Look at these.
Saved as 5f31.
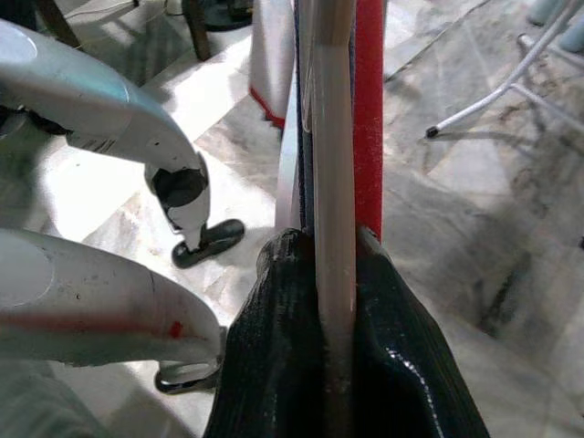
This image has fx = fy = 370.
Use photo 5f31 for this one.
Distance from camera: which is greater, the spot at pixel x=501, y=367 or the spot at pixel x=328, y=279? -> The spot at pixel x=501, y=367
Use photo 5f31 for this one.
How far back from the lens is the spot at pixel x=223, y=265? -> 35.5 inches
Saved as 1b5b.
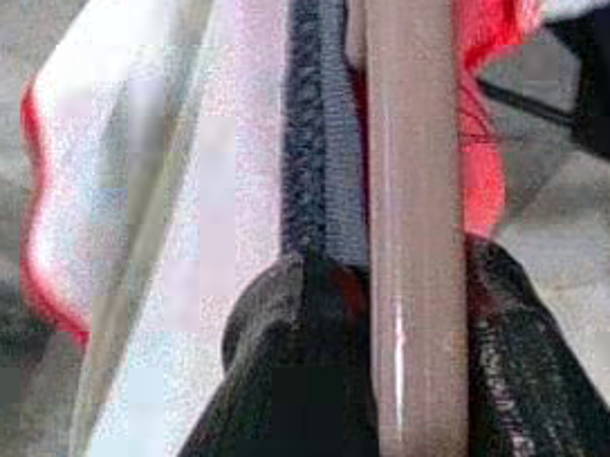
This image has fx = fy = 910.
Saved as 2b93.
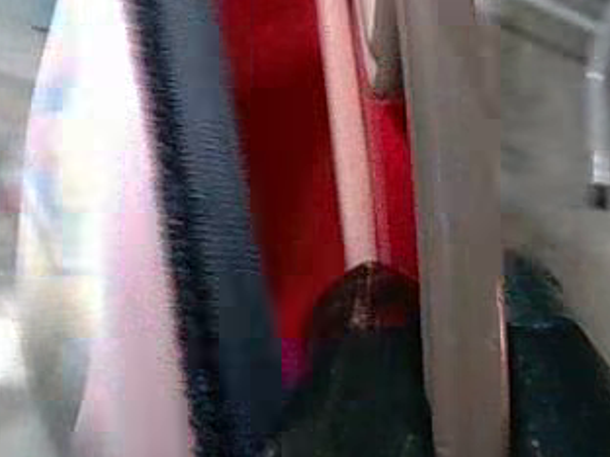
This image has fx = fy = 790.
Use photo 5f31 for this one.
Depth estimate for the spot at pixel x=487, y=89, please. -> 44.4 inches
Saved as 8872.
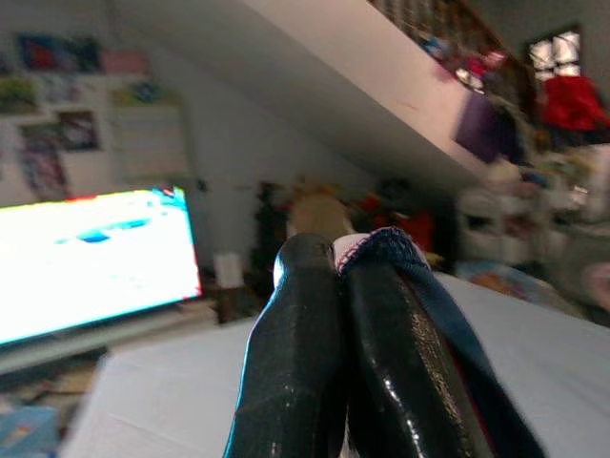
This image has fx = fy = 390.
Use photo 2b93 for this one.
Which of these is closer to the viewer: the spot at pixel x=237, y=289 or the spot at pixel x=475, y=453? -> The spot at pixel x=475, y=453
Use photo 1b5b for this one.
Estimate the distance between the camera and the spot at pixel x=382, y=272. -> 2.7 inches
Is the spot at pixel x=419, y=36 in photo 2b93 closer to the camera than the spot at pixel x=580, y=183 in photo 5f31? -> Yes
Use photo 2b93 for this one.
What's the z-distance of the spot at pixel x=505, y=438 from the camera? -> 2.4 inches
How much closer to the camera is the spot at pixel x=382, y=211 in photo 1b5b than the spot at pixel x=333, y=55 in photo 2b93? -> 1.5 inches
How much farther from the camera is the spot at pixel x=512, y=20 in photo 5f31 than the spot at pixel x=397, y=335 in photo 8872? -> 47.3 inches
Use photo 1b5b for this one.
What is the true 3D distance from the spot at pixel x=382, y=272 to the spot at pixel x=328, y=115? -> 1.3 inches
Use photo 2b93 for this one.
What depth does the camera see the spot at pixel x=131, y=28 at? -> 4.2 inches
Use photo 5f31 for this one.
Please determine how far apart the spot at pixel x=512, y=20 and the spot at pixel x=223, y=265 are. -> 49.8 inches
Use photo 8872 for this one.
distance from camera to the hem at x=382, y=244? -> 3.2 inches
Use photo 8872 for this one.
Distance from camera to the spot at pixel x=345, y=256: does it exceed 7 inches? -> No
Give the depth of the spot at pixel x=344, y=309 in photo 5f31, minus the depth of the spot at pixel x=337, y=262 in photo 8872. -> -0.8 inches
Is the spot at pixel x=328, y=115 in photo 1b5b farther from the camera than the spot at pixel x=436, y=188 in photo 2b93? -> Yes
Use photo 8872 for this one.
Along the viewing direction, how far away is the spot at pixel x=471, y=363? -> 3.0 inches
